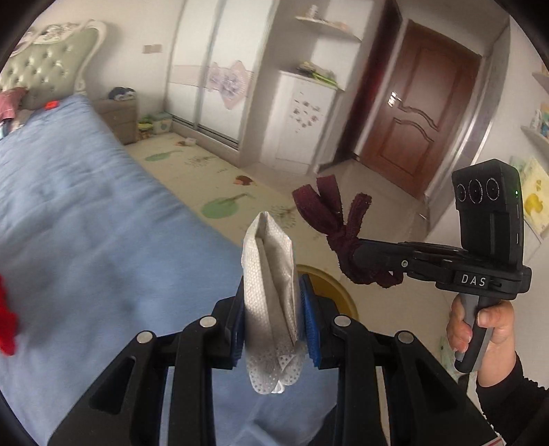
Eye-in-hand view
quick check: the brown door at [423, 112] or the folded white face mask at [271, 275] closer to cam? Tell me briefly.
The folded white face mask is the nearer one.
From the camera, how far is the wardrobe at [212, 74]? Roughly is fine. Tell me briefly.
Roughly 1.3 metres.
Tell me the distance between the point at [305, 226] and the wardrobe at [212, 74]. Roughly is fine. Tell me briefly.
~1.3 metres
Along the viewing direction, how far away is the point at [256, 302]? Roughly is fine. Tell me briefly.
About 0.1 metres.
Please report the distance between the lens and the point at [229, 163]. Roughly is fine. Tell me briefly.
Estimated at 1.5 metres.
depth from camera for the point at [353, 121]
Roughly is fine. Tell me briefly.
Approximately 1.8 metres.
